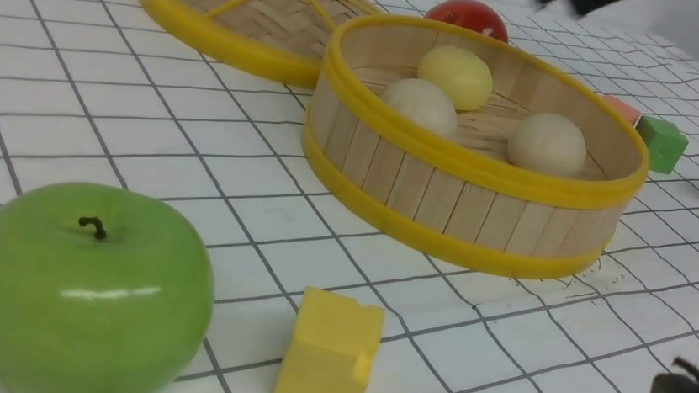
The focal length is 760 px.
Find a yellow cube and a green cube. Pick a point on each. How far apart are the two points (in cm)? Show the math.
Yellow cube: at (322, 379), depth ≈ 29.8 cm
Green cube: at (666, 142), depth ≈ 63.7 cm
Difference in the image plane ≈ 27.6 cm
Depth difference = 63.7 - 29.8 = 33.9 cm
Straight-line distance = √(difference in the image plane² + depth difference²) = √(27.6² + 33.9²) = 43.7 cm
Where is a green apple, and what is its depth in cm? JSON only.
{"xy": [87, 273], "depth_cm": 23.5}
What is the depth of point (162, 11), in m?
0.524
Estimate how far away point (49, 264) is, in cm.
23.2
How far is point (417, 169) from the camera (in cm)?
40.4
